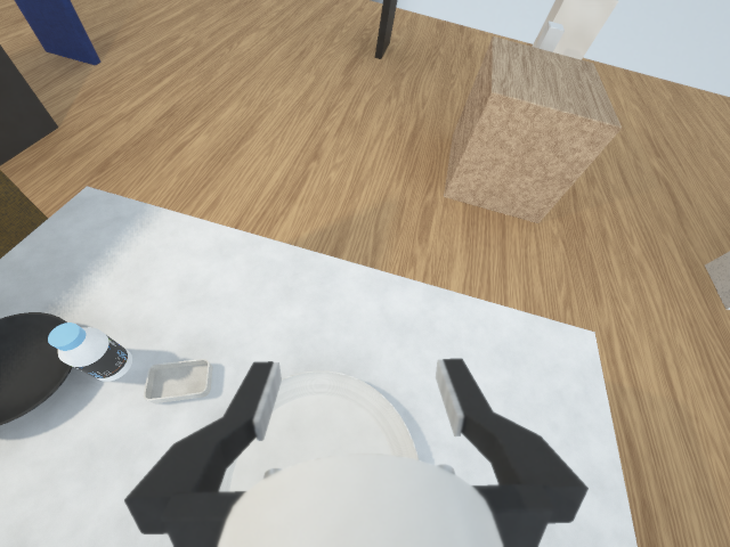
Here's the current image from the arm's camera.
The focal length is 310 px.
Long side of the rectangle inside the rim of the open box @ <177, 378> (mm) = 75
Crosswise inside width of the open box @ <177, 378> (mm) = 45
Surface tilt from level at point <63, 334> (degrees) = 0
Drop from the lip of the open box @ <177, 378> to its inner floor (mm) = 17
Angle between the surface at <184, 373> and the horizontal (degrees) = 1
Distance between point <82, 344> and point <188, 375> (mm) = 132
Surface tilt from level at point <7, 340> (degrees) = 36
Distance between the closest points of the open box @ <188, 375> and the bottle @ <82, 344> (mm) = 36
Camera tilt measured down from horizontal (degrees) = 55
